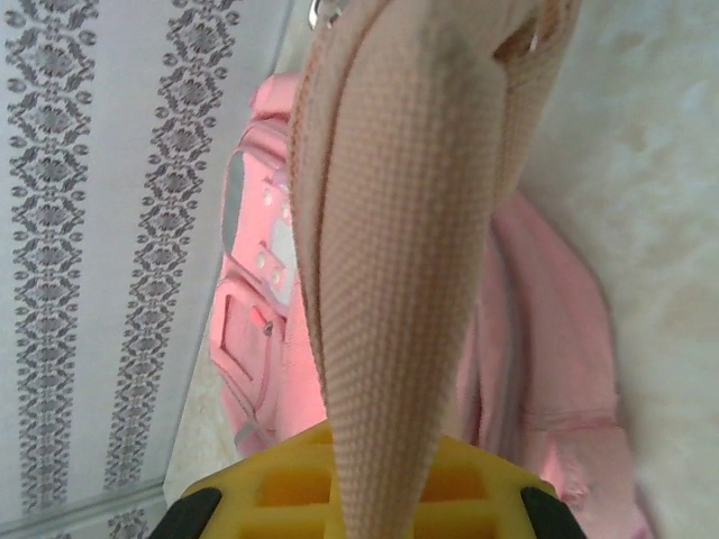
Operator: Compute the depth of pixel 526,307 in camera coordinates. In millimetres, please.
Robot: 214 millimetres.
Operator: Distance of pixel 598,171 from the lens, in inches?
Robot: 9.1 inches.
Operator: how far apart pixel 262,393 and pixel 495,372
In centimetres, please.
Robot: 28.5 centimetres.
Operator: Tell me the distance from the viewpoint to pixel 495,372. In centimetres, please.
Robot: 20.4 centimetres.
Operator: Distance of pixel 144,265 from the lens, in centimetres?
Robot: 62.2 centimetres.
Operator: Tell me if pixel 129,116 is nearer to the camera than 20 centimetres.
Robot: No.
